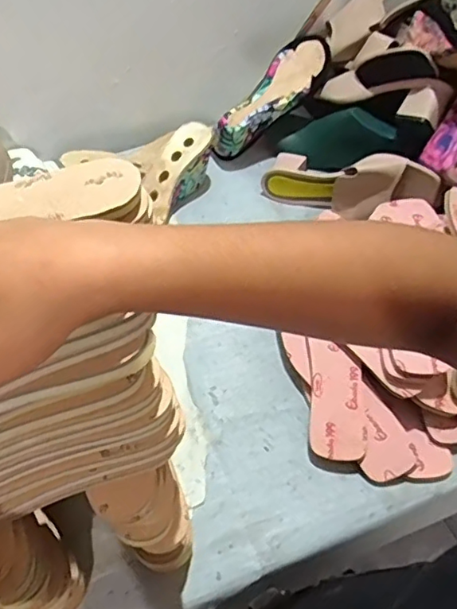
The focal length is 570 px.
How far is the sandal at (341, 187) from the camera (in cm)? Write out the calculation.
Edge pixels: (261, 186), (441, 186)
True size ≈ 25.6 cm
Size in pixels = 441 - 261 = 180 px
Depth = focal length × true size / size in pixels = 570 × 25.6 / 180 = 81.1 cm
